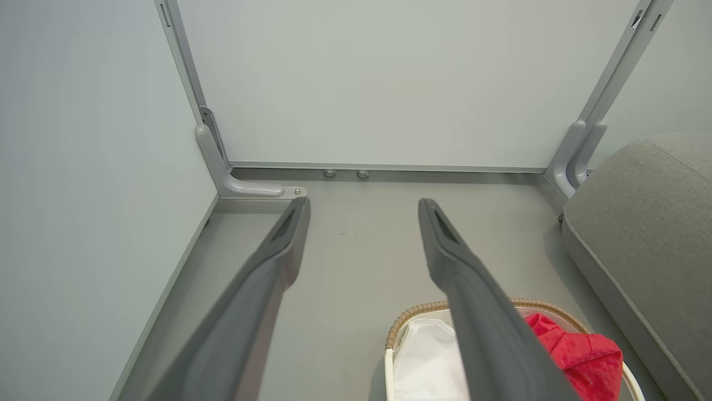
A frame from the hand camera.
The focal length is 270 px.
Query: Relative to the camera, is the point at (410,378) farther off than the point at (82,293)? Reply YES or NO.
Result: YES.
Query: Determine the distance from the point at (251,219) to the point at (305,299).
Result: Around 22.9 centimetres.
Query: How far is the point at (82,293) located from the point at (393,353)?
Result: Around 35.6 centimetres.
